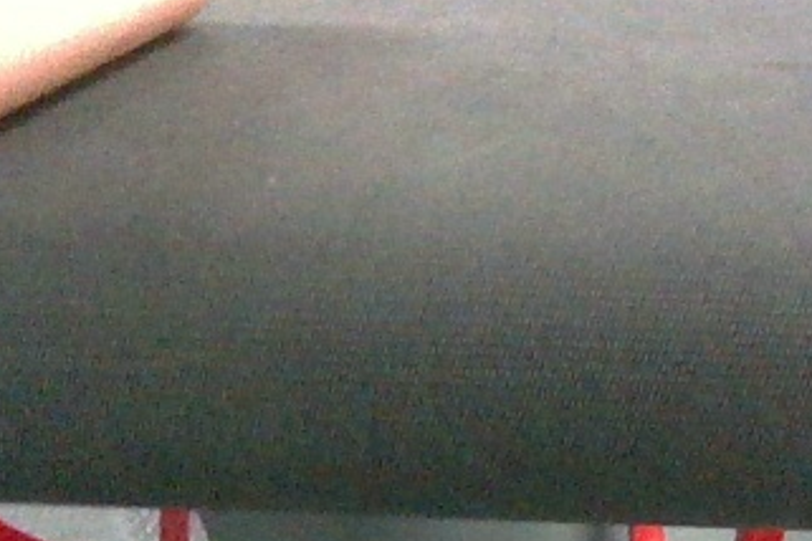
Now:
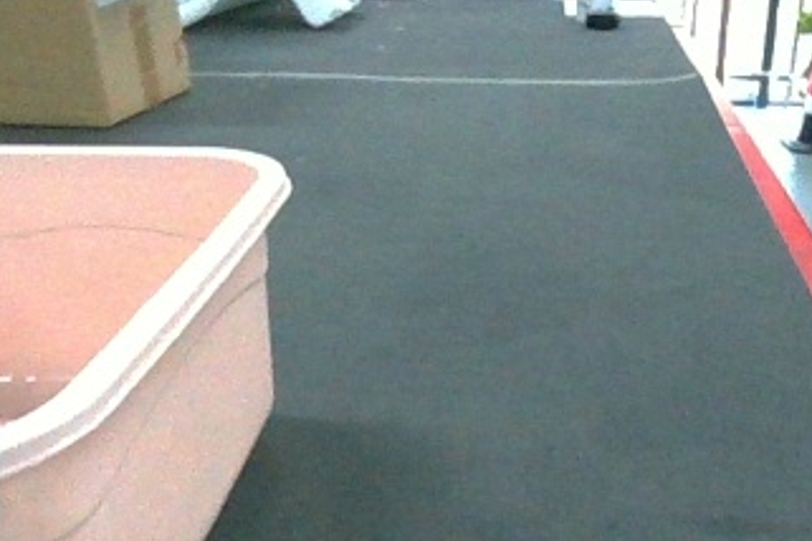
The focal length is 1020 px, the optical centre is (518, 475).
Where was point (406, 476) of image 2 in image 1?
[375, 48]
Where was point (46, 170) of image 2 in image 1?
out of view
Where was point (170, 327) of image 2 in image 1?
out of view
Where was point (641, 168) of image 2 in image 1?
out of view
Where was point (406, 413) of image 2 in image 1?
[378, 25]
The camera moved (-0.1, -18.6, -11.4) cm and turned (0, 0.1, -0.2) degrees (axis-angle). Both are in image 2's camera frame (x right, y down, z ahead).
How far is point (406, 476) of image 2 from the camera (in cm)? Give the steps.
Match in image 1: (375, 48)
Lens distortion: small
With the camera's turn undone = (375, 48) rotated by (0, -0.1, 0.2) degrees = (375, 47)
Parallax in y = 47 − 476 = -429 px
Pixels from centre = 47 − 475 = -428 px
Depth = (focal length × move down − pixels from centre × move ahead) ÷ parallax = (1020 × (-18.6) − (-428) × (-11.4)) ÷ (-429) = (-18972 − 4879.2) ÷ (-429) = -23851.2 ÷ (-429) = 55.6 cm
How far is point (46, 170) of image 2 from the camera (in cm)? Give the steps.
Match in image 1: out of view, so can't triangulate
Estimated depth ≈ 54.2 cm
